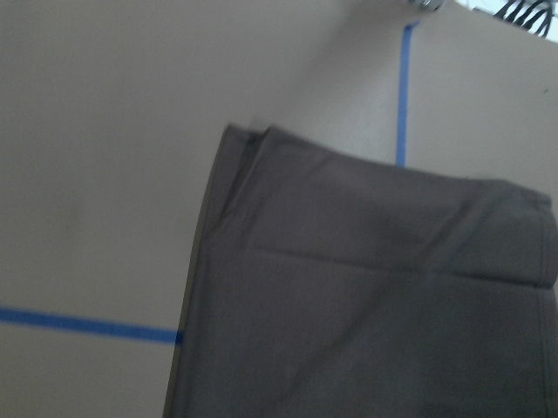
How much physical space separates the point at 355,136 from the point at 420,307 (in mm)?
164

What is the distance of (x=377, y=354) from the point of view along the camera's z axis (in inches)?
12.98

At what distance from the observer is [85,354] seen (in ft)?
0.892

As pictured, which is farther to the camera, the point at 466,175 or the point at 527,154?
the point at 527,154

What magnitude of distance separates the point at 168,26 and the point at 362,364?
1.072 feet

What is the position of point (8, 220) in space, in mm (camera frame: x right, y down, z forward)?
(-187, 6, 279)

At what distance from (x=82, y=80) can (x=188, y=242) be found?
15.3cm

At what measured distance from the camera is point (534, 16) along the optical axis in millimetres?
568

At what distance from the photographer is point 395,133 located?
390 mm

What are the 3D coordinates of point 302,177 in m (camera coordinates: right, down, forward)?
(0.020, -0.030, 0.349)

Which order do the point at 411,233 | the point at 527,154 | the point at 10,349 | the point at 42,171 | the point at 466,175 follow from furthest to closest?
the point at 527,154 > the point at 466,175 > the point at 411,233 > the point at 42,171 > the point at 10,349

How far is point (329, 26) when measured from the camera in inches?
15.72

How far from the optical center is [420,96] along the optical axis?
1.346 feet

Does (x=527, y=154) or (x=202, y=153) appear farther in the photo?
(x=527, y=154)

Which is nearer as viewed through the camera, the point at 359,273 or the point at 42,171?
the point at 42,171

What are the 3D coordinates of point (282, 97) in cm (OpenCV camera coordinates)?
(0.3, -10.3, 36.5)

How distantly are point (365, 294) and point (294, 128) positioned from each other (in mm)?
157

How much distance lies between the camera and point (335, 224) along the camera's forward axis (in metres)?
0.348

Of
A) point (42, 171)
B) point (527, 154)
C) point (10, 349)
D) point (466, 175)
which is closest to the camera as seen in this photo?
point (10, 349)

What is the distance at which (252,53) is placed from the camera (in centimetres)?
36.7

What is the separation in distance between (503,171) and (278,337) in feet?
0.950

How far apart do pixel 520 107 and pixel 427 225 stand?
0.196 meters

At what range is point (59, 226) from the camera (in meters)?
0.288
